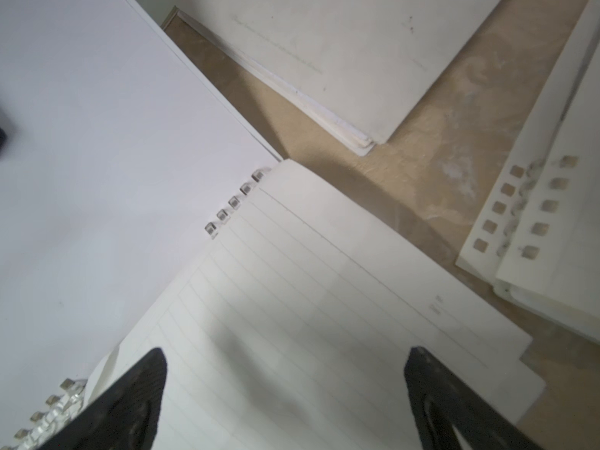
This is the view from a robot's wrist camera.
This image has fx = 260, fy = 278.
what's the gap in depth from the surface at (x=33, y=408) to the surface at (x=238, y=58)
I need it in cm. Number only.
5.4

Figure out the depth difference between the surface at (x=541, y=56) and the closer surface at (x=469, y=434)
I need it in cm. Number only.
6.8

What's the depth to the surface at (x=372, y=206) in cm? Number only.
13.9

Is the surface at (x=243, y=90) less than 42 centimetres out from the lens? True or false?
true

